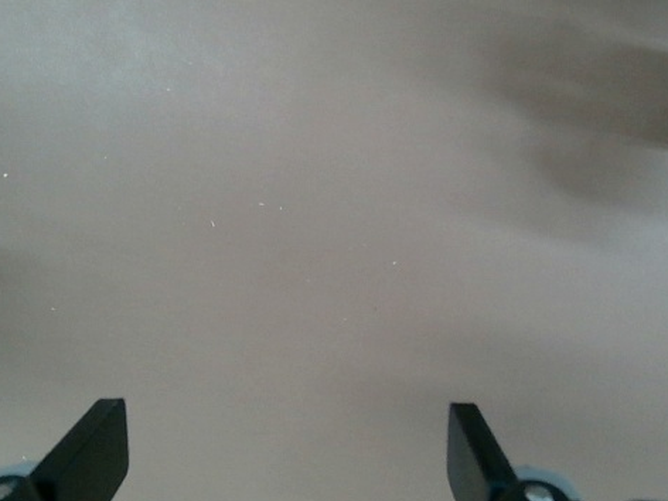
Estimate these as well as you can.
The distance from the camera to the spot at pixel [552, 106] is 0.551 metres.
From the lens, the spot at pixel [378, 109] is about 0.548 metres away.
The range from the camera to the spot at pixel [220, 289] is 0.576 metres.
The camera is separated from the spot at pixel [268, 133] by 0.550 metres.
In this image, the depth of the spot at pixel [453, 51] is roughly 0.540 metres.
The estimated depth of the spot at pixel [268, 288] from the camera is 0.576 metres.
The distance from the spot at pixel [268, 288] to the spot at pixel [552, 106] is 0.347 metres.
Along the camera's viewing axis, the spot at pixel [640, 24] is 0.539 metres out.
